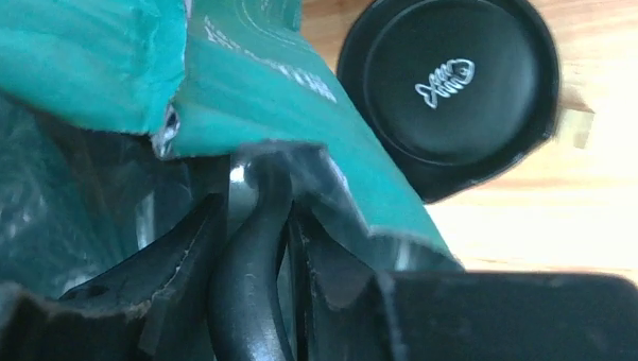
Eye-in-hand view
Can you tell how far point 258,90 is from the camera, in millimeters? Somewhere near 104 mm.
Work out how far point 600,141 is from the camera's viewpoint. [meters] 0.292 m, roughly.
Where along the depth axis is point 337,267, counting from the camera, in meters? The depth is 0.089 m.
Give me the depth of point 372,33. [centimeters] Roughly 29.5 cm from the viewpoint.
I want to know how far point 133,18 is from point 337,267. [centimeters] Looks like 6.0 cm.
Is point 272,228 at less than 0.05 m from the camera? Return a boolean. false
